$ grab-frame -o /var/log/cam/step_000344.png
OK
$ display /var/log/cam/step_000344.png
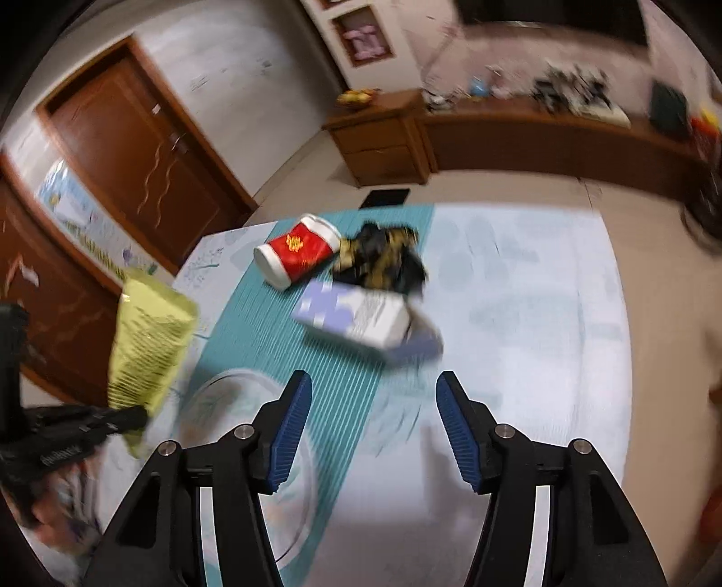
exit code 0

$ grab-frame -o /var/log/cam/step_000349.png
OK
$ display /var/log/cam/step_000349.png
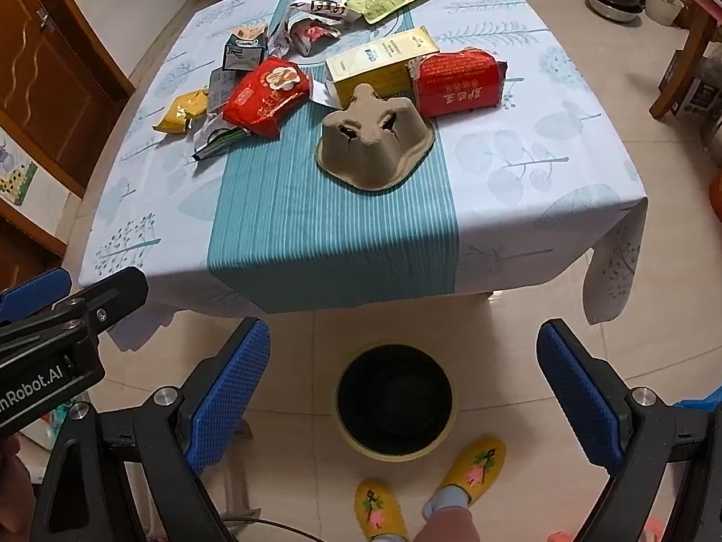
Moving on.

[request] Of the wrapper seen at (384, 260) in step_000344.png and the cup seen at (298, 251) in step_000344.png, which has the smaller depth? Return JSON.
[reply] {"value": "wrapper"}
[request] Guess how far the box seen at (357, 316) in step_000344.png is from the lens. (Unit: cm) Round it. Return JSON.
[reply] {"value_cm": 20}
